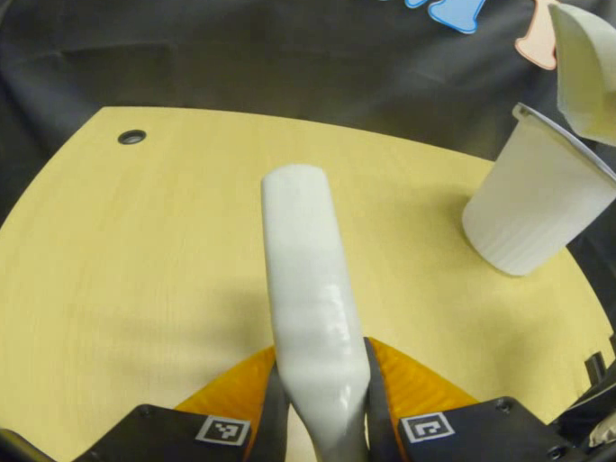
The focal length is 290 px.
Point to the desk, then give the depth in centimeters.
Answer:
(124, 263), 29.4 centimeters

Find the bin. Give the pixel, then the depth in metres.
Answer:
[534,196], 0.327 metres

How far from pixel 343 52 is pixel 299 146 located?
0.956 ft

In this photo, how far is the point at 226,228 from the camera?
14.67 inches

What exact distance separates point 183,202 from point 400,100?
0.605m

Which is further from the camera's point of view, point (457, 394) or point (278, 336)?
point (278, 336)

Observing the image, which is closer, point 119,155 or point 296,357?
point 296,357

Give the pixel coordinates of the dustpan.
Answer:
(593, 78)

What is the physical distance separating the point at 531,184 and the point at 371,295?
1.007 feet

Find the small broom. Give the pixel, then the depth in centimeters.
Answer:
(309, 283), 12.8 centimeters

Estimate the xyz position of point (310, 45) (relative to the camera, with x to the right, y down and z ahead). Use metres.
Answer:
(-0.001, -0.480, 0.525)

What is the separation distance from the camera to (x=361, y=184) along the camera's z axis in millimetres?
520

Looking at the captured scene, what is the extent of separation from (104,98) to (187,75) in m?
0.250

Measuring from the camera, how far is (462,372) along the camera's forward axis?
282 millimetres

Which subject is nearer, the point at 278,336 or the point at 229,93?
the point at 278,336

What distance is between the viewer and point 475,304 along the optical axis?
0.367 m

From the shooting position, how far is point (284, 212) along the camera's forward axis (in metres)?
0.147

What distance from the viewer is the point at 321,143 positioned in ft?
1.975

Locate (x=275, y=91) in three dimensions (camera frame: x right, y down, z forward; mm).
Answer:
(-83, -378, 607)

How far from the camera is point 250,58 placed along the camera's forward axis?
534 millimetres

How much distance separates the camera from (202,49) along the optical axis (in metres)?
0.495
